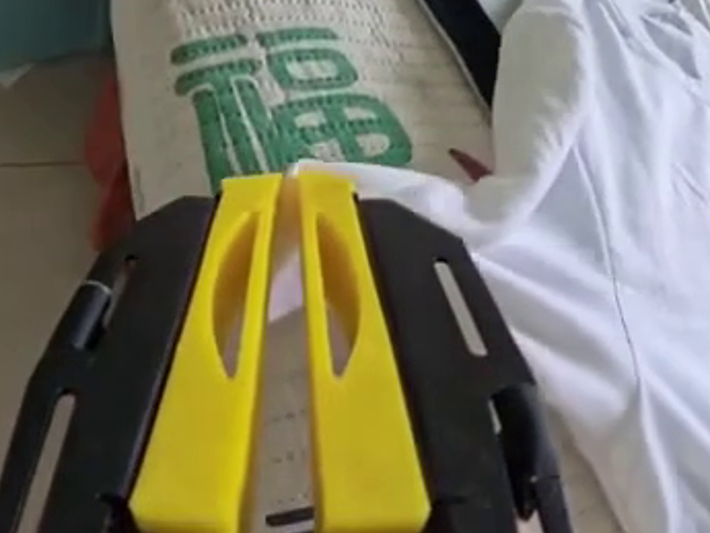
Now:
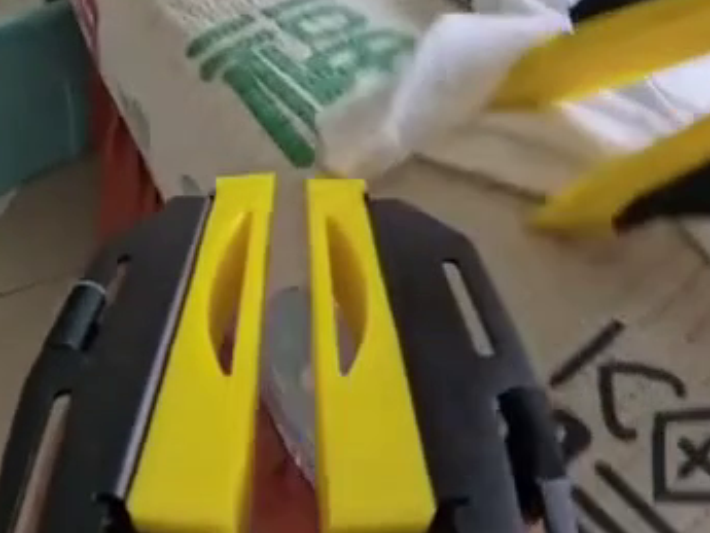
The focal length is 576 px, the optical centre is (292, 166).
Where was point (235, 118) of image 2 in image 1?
[190, 146]
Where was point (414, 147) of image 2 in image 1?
hidden
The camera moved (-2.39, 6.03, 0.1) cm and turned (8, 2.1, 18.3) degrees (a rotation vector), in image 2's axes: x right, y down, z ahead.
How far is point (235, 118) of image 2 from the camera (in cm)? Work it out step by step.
Match in image 1: (190, 146)
Lens distortion: small
With the camera's turn undone = (190, 146) rotated by (-8, -2.1, -18.3) degrees = (179, 263)
Disparity in y = 263 - 118 = 145 px
Pixels from centre = 263 - 166 = 97 px
Depth = (focal length · move down - pixels from centre · move ahead) / disparity = (576 · 6.03 - 97 · 0.1) / 145 = (3473.28 - 9.7) / 145 = 3463.58 / 145 = 23.9 cm
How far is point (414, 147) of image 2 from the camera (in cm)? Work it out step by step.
Match in image 1: hidden, so can't triangulate
Estimated depth ≈ 20.2 cm
